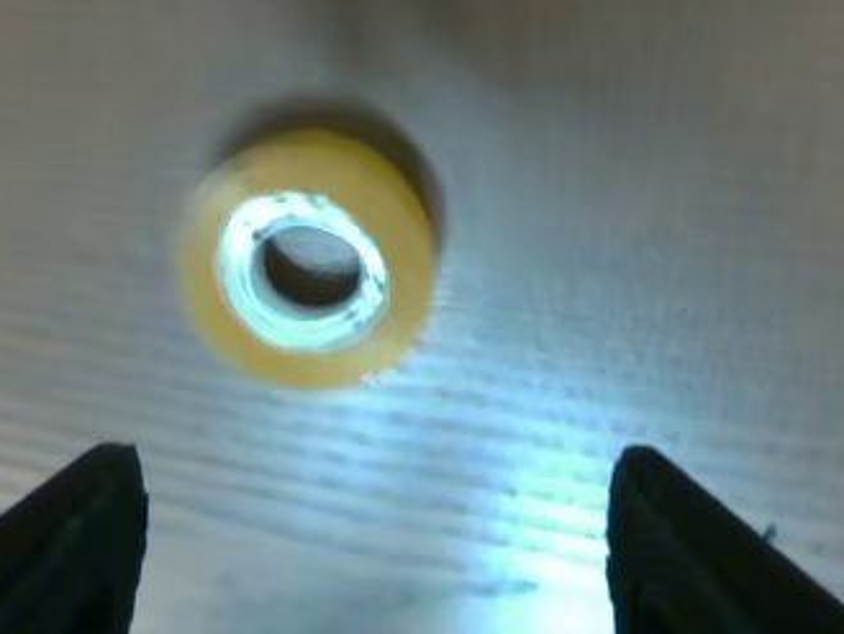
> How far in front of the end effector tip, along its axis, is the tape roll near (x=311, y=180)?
3.3 in
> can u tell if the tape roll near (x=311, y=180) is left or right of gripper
left
